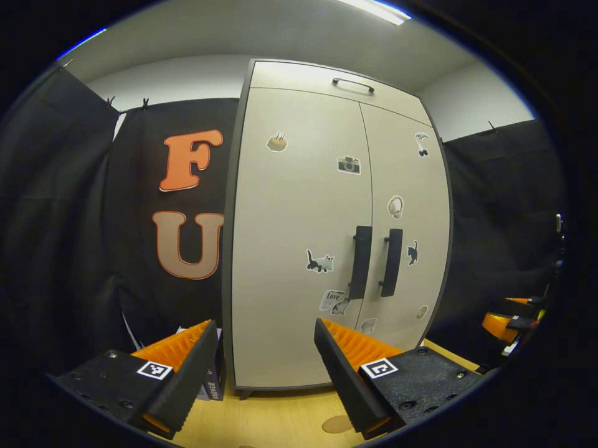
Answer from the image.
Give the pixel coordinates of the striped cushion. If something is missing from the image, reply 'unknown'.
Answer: unknown
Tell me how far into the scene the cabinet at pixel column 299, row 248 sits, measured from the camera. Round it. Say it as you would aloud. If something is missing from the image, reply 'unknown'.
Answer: thirteen inches
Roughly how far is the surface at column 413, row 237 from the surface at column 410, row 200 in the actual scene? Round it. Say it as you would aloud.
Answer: four inches
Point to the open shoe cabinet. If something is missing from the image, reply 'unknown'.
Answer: unknown
